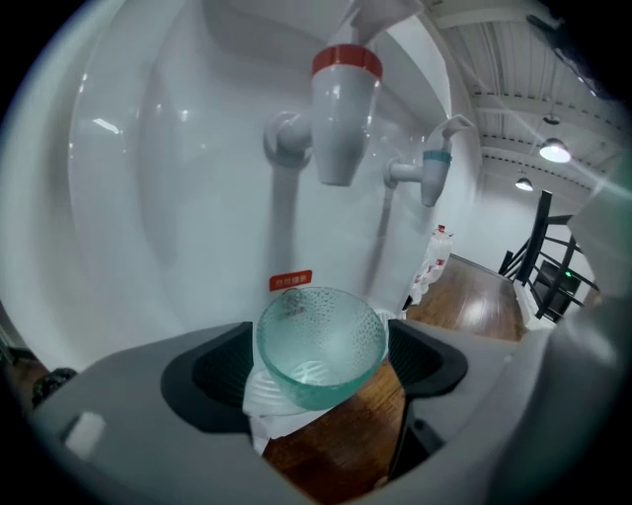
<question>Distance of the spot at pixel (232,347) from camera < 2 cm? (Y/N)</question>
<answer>N</answer>
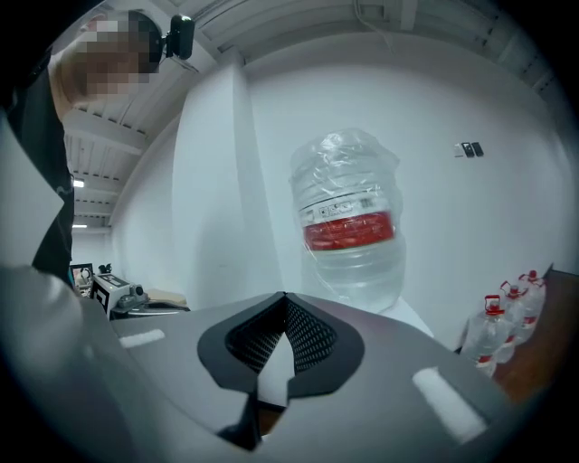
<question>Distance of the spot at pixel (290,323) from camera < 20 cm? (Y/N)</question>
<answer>Y</answer>
